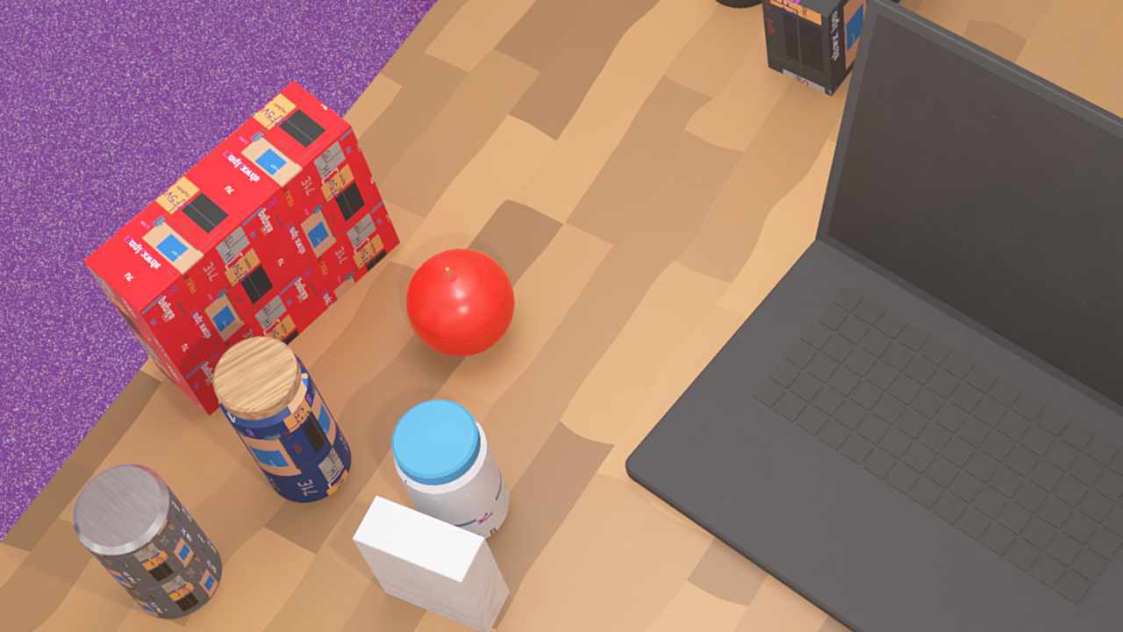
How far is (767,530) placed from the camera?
126.8 centimetres

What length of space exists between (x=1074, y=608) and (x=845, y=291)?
0.283 m

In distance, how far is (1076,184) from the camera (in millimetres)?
1196

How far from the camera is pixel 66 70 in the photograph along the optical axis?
9.357 feet

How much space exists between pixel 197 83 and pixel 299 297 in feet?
4.872

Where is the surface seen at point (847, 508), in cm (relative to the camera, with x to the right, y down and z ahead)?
(19.5, 13.1, 126.7)

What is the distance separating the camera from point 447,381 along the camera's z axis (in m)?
1.381

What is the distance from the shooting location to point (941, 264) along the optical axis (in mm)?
1309

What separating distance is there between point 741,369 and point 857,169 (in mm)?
163

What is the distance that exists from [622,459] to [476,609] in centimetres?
16.3

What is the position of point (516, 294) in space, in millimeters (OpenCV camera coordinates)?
(-34, -16, 1411)

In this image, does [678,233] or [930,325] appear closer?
[930,325]

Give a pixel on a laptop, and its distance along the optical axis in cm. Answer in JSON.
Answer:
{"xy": [930, 361], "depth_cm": 131.4}

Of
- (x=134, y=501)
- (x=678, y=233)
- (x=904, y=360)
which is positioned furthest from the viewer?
(x=678, y=233)

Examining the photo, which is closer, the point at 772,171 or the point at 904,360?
the point at 904,360

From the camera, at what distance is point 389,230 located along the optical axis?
143.0 cm

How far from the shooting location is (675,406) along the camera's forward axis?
1.327 m

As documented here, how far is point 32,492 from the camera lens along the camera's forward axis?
8.129 feet
